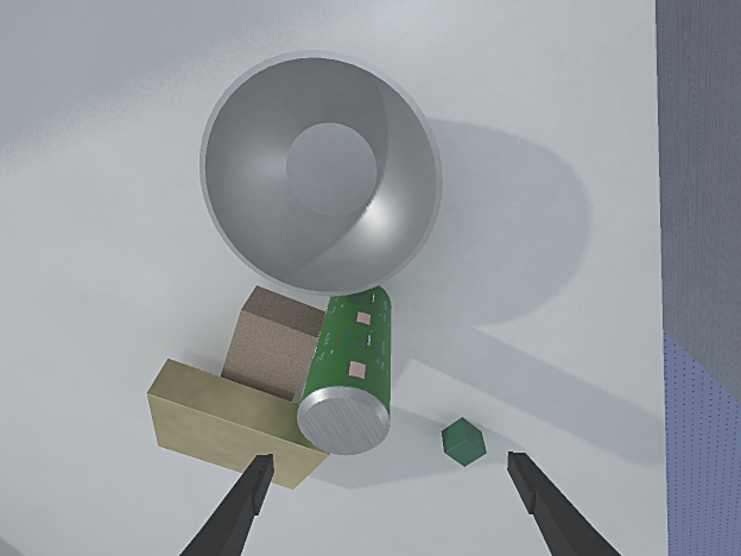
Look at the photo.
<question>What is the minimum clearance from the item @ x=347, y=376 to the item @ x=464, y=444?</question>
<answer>13.2 centimetres</answer>
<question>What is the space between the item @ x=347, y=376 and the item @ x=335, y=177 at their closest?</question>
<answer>1.5 centimetres</answer>
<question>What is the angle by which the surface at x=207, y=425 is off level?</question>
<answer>22°</answer>
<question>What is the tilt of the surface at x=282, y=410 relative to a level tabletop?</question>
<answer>68°</answer>
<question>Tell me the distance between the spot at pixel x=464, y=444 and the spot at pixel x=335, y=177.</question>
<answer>26.7 centimetres</answer>
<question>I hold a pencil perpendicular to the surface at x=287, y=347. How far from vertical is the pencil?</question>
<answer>0°</answer>
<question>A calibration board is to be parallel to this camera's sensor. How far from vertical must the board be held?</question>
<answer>63°</answer>
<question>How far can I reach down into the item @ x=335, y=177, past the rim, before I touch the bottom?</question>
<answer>5.1 centimetres</answer>
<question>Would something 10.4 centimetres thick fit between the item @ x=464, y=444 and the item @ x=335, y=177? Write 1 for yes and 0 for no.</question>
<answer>1</answer>
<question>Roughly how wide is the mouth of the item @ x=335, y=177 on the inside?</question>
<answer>13.8 centimetres</answer>
